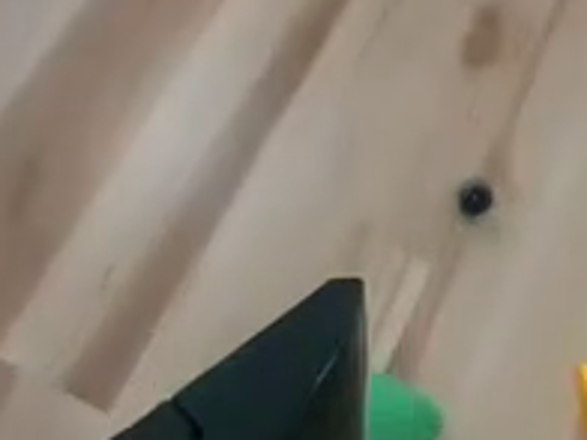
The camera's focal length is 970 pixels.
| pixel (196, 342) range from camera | 0.383 m. |
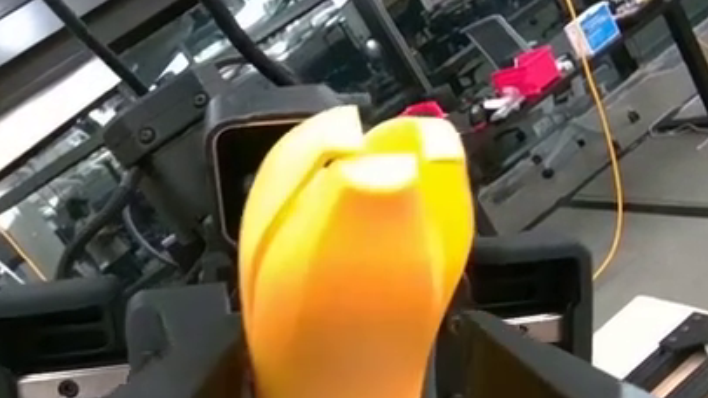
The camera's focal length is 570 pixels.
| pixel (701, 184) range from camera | 2.627 m. |
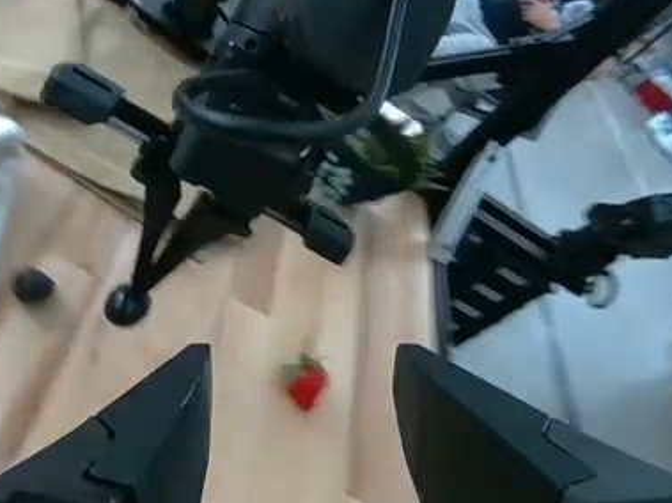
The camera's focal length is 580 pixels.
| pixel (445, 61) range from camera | 0.651 m. |
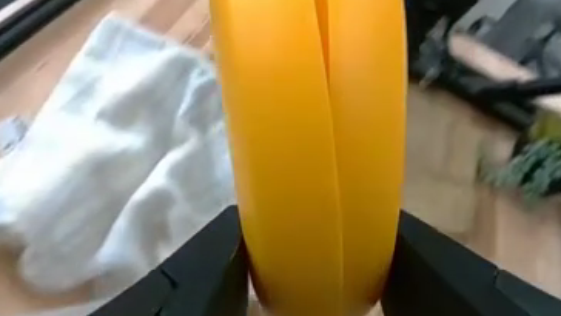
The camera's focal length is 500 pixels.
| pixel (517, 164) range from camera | 0.632 m. |
